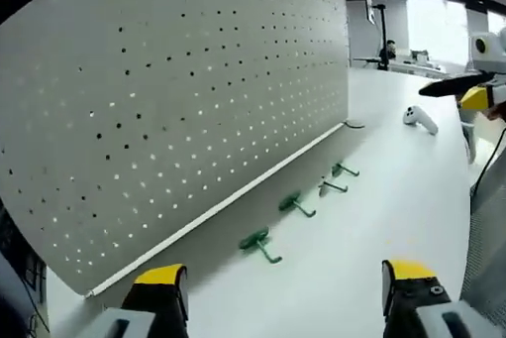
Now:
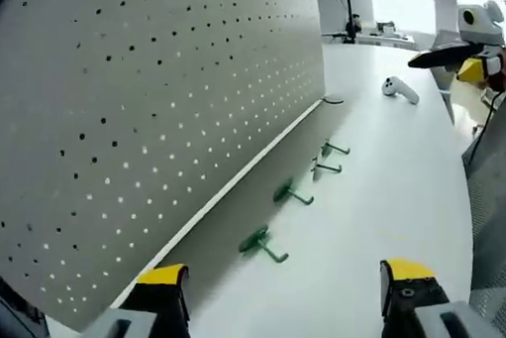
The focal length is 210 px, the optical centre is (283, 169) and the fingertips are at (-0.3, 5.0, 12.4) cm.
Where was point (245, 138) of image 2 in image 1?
[262, 150]
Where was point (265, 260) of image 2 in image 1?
[261, 260]
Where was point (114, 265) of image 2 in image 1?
[125, 239]
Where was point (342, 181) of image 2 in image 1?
[347, 200]
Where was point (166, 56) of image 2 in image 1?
[197, 70]
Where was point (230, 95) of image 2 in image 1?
[252, 110]
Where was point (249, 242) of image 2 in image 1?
[248, 241]
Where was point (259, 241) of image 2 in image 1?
[258, 242]
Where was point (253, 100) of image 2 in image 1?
[273, 117]
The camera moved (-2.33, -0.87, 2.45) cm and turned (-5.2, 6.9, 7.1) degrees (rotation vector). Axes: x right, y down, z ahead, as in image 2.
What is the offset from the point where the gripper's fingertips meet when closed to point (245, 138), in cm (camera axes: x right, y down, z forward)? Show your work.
Match in image 1: (262, 150)
Lens distortion: too large to triangulate
Estimated depth ≈ 31.8 cm
Right of the camera ≈ -5.9 cm
Down from the camera ≈ -4.8 cm
From the fingertips = (right, down, depth) - fingertips = (-5.9, -4.8, 31.8) - (-0.3, 5.0, 12.4) = (-5.6, -9.8, 19.4) cm
Between the fingers? no
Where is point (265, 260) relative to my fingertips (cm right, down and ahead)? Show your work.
Match in image 1: (261, 260)
Lens distortion: small
With the camera's turn undone = (261, 260) rotated by (5.2, -6.9, -7.1) degrees = (246, 243)
Shift in x = 246 - 265 = -19 px
Pixels from centre = 246 - 283 = -37 px
Depth = (focal length · move right - pixels from centre · move ahead) / shift = (210 · (-2.33) - (-37) · 2.45) / (-19) = (-489.3 - (-90.65)) / (-19) = -398.65 / (-19) = 21.0 cm
Right of the camera ≈ -1.8 cm
Down from the camera ≈ 9.7 cm
From the fingertips = (right, down, depth) - fingertips = (-1.8, 9.7, 21.0) - (-0.3, 5.0, 12.4) = (-1.5, 4.7, 8.6) cm
Between the fingers? no
